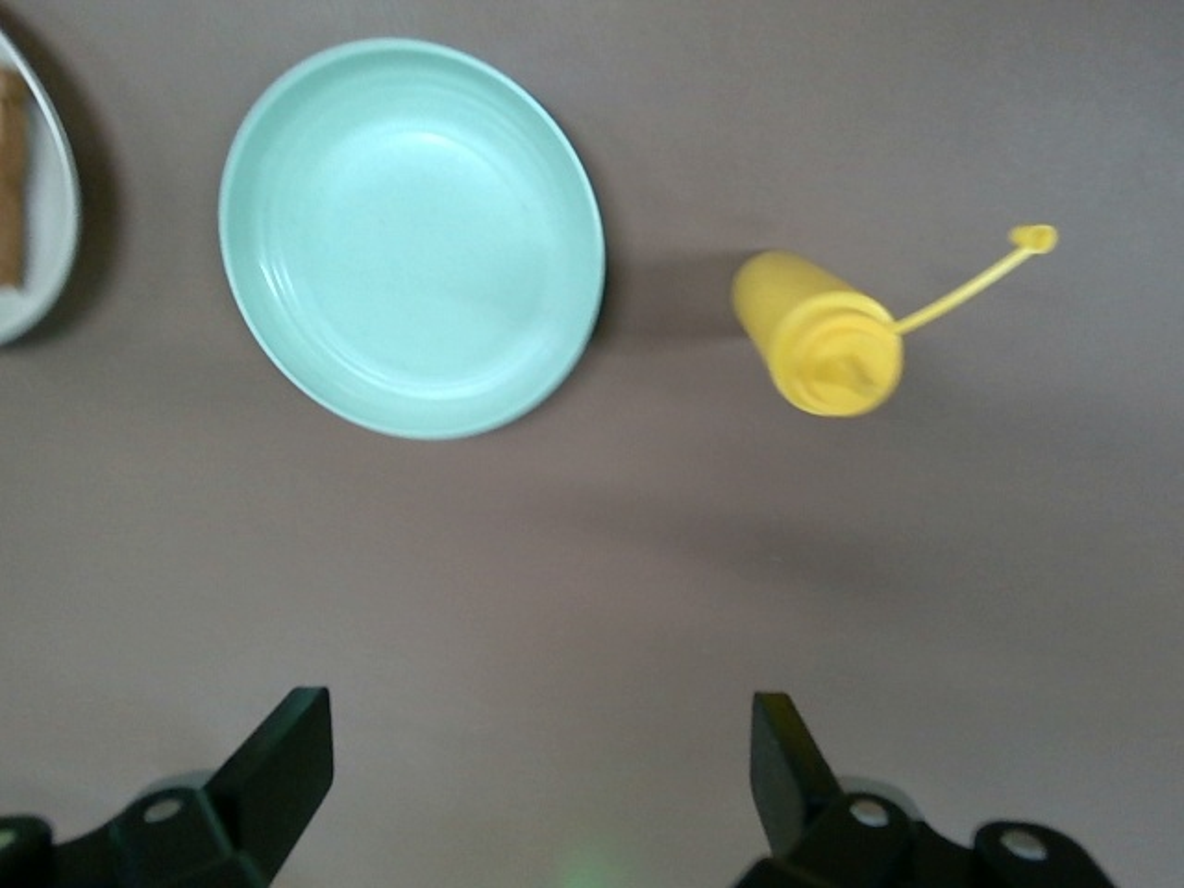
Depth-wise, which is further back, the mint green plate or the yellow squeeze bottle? mint green plate
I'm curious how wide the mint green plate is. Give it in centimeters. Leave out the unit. 19.8
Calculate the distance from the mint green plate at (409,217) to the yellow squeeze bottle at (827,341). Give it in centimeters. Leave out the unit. 23.8
